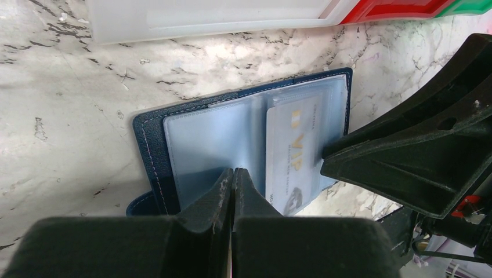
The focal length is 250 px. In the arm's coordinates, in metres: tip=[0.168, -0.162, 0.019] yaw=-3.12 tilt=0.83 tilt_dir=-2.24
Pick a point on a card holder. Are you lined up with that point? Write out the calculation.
Card holder: at (156, 139)
Where the gripper would land if lowered straight down: (226, 168)
Error right in the image ≈ -0.042 m
Error up in the image ≈ 0.026 m
Image right, in the arm's axes = (cos(yaw), sin(yaw)) = (cos(-3.12), sin(-3.12)) = (-1.000, -0.022)
Image up, in the arm's axes = (-sin(yaw), cos(yaw)) = (0.022, -1.000)
Move = error right × image right + error up × image up = -0.042 × (-1.000, -0.022) + 0.026 × (0.022, -1.000) = (0.043, -0.025) m
Goal = tip + move = (0.168, -0.162) + (0.043, -0.025) = (0.211, -0.187) m
Distance to move = √(0.043² + (-0.025)²) = 0.050 m
Lined up (within 0.02 m)? 0.050 ≥ 0.02, so no
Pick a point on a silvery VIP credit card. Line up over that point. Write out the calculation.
Silvery VIP credit card: at (292, 118)
Where the gripper would land if lowered straight down: (226, 168)
Error right in the image ≈ 0.046 m
Error up in the image ≈ 0.029 m
Image right, in the arm's axes = (cos(yaw), sin(yaw)) = (cos(-3.12), sin(-3.12)) = (-1.000, -0.022)
Image up, in the arm's axes = (-sin(yaw), cos(yaw)) = (0.022, -1.000)
Move = error right × image right + error up × image up = 0.046 × (-1.000, -0.022) + 0.029 × (0.022, -1.000) = (-0.045, -0.030) m
Goal = tip + move = (0.168, -0.162) + (-0.045, -0.030) = (0.123, -0.192) m
Distance to move = √((-0.045)² + (-0.030)²) = 0.054 m
Lined up to begin with (within 0.02 m)? 0.054 ≥ 0.02, so no
